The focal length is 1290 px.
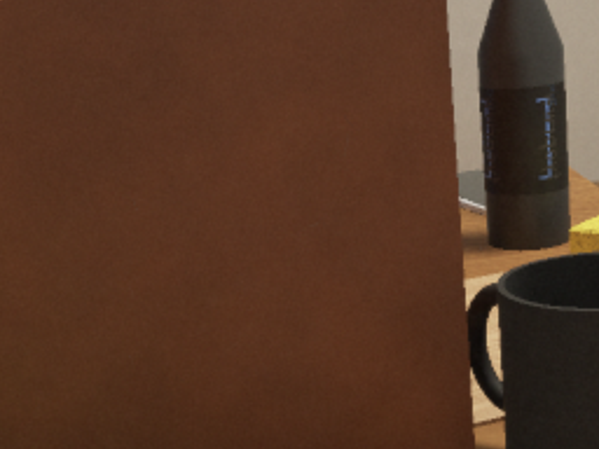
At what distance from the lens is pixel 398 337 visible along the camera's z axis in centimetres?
55.3

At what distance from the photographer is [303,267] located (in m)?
0.548

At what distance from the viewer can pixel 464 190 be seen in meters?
1.099

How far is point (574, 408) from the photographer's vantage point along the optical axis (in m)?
0.500

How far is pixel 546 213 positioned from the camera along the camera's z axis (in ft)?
3.006

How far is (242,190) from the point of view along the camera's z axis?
0.541m

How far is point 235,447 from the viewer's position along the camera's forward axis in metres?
0.568

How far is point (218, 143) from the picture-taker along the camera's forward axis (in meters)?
0.537

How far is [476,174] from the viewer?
1.161m
